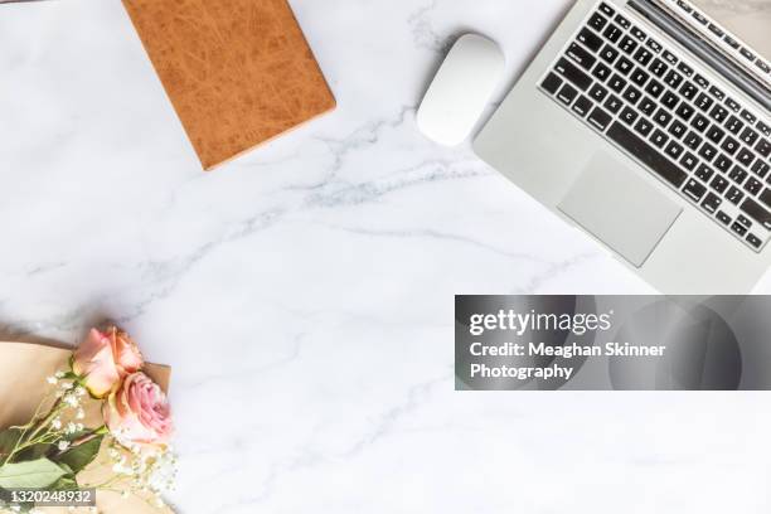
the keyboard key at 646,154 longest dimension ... 8.8cm.
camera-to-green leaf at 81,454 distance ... 102.7cm.
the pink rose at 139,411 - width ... 6.1cm.
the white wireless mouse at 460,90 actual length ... 11.1cm.
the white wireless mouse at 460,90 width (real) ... 5.6cm.
